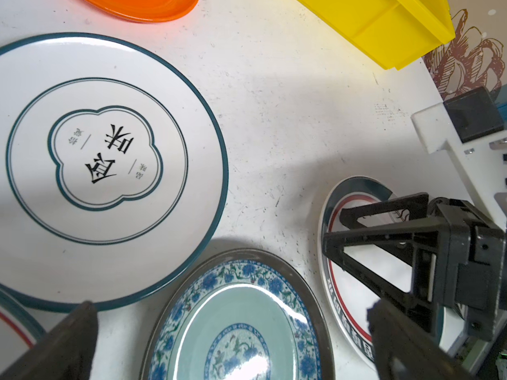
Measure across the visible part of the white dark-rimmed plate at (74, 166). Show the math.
Real size: about 17.3 cm
Edges: (7, 288), (142, 48)
Apparent size = sqrt((142 - 7)^2 + (288 - 48)^2) = 275 px
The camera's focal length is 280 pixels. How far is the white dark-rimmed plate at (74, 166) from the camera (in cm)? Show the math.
Distance = focal length * real size / apparent size = 280 * 17.3 / 275 = 17.6 cm
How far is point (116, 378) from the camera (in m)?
0.16
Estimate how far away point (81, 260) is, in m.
0.17
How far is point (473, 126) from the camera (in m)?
0.18
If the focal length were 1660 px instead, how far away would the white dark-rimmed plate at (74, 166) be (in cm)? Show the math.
Distance = focal length * real size / apparent size = 1660 * 17.3 / 275 = 104.4 cm
